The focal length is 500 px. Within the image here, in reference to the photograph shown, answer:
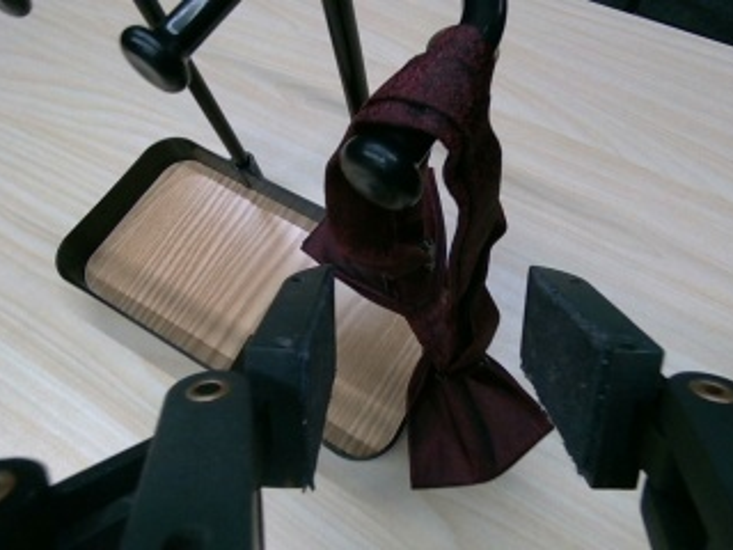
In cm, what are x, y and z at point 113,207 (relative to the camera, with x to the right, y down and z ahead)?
(-14.0, -3.8, 28.2)

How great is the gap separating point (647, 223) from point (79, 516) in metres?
0.289

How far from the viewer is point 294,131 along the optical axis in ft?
1.042

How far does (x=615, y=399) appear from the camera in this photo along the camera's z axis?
0.071m

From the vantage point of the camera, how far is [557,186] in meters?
0.285

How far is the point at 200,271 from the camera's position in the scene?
27.5 cm

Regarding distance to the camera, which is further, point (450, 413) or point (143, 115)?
point (143, 115)

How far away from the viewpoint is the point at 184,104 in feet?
1.100

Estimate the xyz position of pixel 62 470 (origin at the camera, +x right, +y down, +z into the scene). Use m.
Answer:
(-0.147, 0.095, 0.247)

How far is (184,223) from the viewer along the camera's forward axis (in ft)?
0.943

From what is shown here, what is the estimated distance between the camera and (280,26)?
35.6 centimetres

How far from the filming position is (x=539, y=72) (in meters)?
0.320

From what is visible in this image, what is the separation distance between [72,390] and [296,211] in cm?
14.9

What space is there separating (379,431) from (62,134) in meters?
0.282

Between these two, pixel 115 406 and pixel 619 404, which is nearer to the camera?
pixel 619 404

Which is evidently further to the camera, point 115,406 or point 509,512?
point 115,406

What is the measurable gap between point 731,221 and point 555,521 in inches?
7.49

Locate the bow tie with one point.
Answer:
[454,299]
